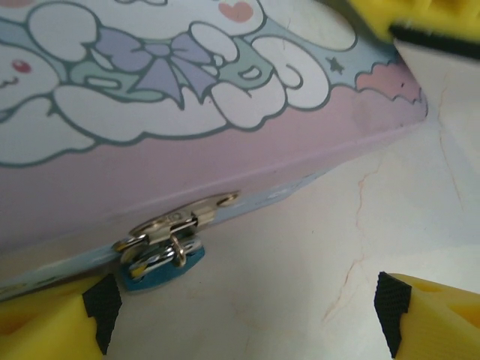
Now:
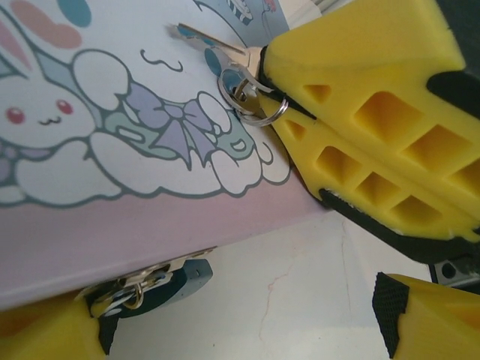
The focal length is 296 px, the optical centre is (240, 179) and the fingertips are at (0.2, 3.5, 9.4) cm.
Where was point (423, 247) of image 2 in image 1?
out of view
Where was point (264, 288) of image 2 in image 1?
[353, 183]
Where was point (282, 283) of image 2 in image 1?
[373, 179]
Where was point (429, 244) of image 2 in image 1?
out of view
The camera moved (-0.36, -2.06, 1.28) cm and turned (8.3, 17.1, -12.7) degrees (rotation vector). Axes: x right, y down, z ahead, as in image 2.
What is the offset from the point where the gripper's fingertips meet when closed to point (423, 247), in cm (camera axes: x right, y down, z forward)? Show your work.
Same point in image 1: out of view, so can't triangulate
Depth by eye: about 7.9 cm
Right of the camera = (x - centre x) * depth / focal length = (423 - 240) * 7.9 / 296 = 4.9 cm
Down from the camera = (y - centre y) * depth / focal length = (247 - 179) * 7.9 / 296 = 1.8 cm
Offset = (right, down, depth) - fingertips = (4.9, 1.8, 7.9) - (0.2, 3.5, 9.4) = (4.7, -1.7, -1.5) cm
If I closed now, would that point be between the fingertips? no
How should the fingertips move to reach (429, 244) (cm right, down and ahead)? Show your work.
Same point in image 1: out of view, so can't triangulate
Depth by eye: about 7.8 cm
Right of the camera = (x - centre x) * depth / focal length = (429 - 240) * 7.8 / 296 = 5.0 cm
Down from the camera = (y - centre y) * depth / focal length = (244 - 179) * 7.8 / 296 = 1.7 cm
Offset = (right, down, depth) - fingertips = (5.0, 1.7, 7.8) - (0.2, 3.5, 9.4) = (4.8, -1.8, -1.6) cm
If I closed now, would that point be between the fingertips? no
